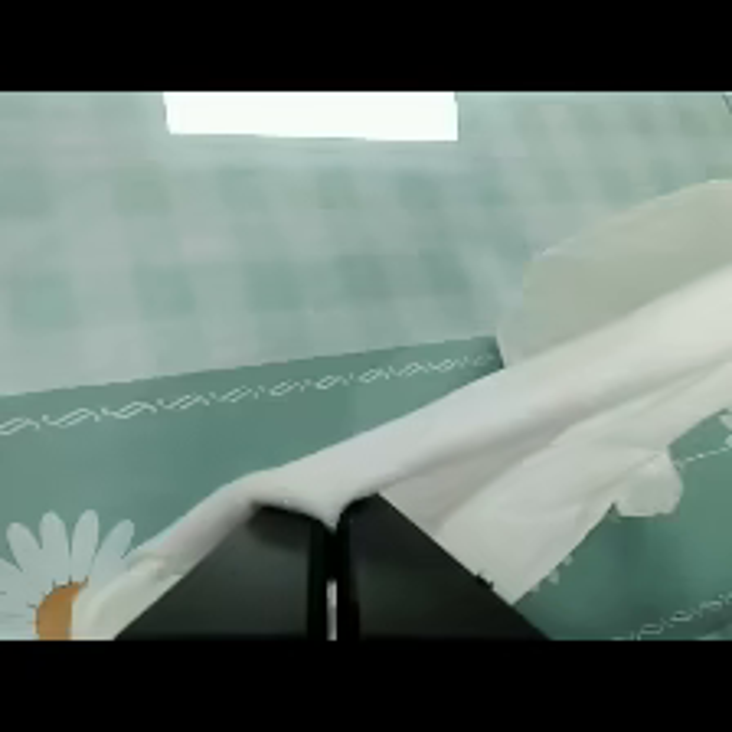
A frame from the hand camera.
Find the real distance, not the image one, between the surface at (423, 220) and the surface at (40, 129).
[A] 287 mm [B] 186 mm [C] 442 mm
=> A
Can you tell how far the surface at (40, 129) is from the camera?
[A] 513 mm [B] 274 mm
=> A
Say the depth of the surface at (472, 194).
[A] 656 mm [B] 2629 mm [C] 1313 mm
=> A
I want to know how far the surface at (161, 488) is from the camera.
[A] 465 mm [B] 298 mm
=> A
is the surface at (109, 462) further away than 300 mm from cam
[A] No [B] Yes
=> B
For this image, determine the depth of the surface at (37, 593).
[A] 267 mm [B] 416 mm
=> B
How far off is the surface at (423, 220) from whoever took this picture?
[A] 997 mm [B] 625 mm
=> B
How far off is the surface at (465, 348) from whoever took this picture?
[A] 381 mm [B] 1519 mm [C] 958 mm [D] 604 mm
=> D
